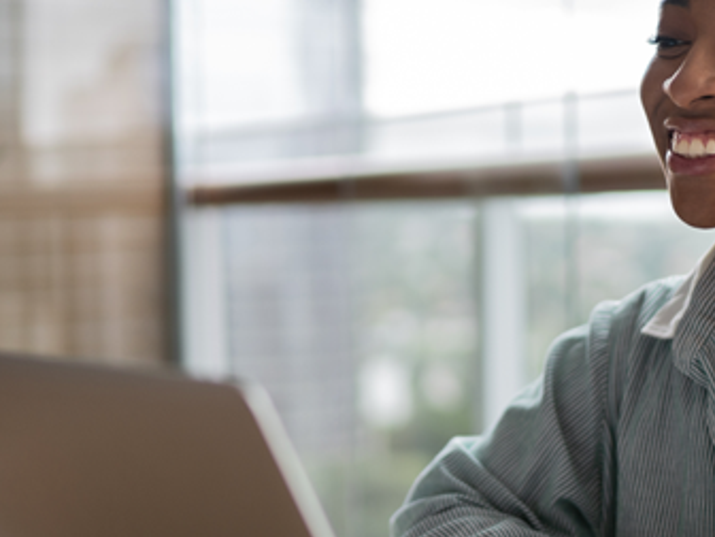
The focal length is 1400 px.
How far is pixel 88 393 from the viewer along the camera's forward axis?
830 millimetres

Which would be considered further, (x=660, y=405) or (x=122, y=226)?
(x=122, y=226)

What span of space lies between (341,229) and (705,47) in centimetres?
251

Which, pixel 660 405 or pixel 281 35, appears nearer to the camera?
pixel 660 405

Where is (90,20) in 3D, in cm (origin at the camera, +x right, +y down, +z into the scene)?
(-79, -74, 425)

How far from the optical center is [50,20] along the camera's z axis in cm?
419

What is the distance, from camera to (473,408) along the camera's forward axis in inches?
131

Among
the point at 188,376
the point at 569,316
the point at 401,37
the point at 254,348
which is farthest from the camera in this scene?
the point at 254,348

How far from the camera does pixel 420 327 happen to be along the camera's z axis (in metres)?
3.50

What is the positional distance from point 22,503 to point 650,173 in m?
1.88

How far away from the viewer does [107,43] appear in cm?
428

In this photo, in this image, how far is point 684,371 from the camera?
52.7 inches

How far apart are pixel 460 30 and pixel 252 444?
263cm

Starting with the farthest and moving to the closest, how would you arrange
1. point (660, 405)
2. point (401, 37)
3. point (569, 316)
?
point (401, 37)
point (569, 316)
point (660, 405)

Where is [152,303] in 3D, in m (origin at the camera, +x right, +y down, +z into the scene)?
(-0.63, 0.11, 4.39)

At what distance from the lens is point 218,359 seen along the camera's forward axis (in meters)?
4.30

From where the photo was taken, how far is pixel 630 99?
275cm

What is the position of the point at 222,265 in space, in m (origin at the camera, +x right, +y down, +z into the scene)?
(-0.40, -0.01, 4.28)

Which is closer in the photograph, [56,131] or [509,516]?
[509,516]

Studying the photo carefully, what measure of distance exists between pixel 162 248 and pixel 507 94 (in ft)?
5.29

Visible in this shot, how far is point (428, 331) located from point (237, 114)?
1.07 meters

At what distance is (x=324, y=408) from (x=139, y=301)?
0.84 m

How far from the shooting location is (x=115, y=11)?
4290mm
